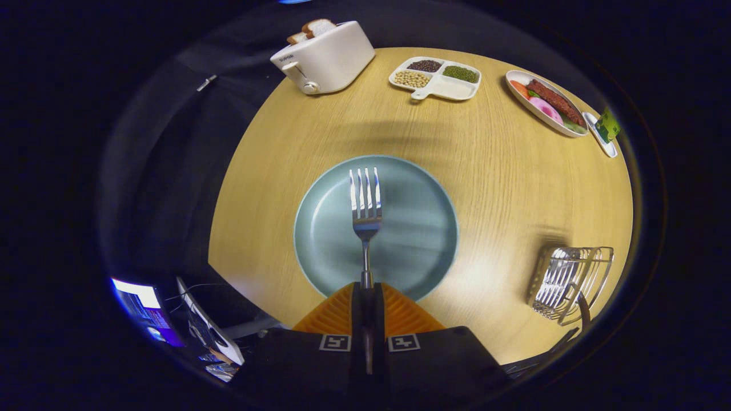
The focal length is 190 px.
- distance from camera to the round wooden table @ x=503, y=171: 20 centimeters
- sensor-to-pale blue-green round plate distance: 21 centimeters
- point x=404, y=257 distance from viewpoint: 22 centimeters
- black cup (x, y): no black cup visible
